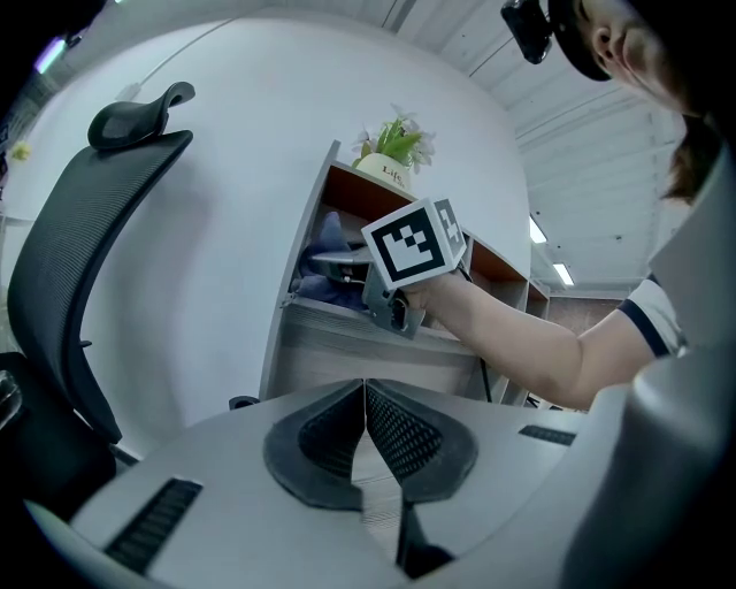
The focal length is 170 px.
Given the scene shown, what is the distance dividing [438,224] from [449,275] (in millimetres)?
75

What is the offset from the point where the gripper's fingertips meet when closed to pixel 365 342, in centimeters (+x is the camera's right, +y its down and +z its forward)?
(-0.7, 5.5, 28.0)

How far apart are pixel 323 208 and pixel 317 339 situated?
28.5 centimetres

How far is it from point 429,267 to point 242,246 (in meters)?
0.348

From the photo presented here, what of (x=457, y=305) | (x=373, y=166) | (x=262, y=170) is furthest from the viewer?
(x=262, y=170)

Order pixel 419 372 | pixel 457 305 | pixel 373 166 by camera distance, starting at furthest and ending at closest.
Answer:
pixel 419 372, pixel 373 166, pixel 457 305

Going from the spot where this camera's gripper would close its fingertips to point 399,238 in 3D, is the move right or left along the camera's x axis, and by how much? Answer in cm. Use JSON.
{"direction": "right", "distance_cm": 2.1}

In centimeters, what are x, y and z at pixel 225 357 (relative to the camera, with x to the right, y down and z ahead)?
(-28.7, 12.9, 29.3)

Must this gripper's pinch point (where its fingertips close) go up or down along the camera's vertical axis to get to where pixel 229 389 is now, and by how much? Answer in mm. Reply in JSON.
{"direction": "down", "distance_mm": 151}

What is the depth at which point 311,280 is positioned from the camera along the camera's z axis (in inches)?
8.90

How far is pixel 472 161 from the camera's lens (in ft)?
1.641

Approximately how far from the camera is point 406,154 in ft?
0.917

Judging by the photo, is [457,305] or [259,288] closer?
[457,305]

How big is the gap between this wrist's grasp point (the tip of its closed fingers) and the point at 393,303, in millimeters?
109

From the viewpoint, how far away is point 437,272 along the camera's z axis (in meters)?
0.141

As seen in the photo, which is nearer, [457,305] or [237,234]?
[457,305]

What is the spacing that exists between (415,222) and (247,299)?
1.092 ft

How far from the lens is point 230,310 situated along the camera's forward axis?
296 mm

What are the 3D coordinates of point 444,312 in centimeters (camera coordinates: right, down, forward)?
(9.3, 2.0, 19.2)

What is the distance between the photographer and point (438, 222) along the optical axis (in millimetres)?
125

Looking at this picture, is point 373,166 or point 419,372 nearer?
point 373,166

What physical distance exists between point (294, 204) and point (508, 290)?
0.666m

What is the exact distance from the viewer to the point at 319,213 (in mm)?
349

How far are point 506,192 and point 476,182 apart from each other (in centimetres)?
23.4

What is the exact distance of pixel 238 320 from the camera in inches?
11.90

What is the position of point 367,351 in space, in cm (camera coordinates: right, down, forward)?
(0.6, 13.1, 39.4)

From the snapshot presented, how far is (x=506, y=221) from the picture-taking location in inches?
22.27
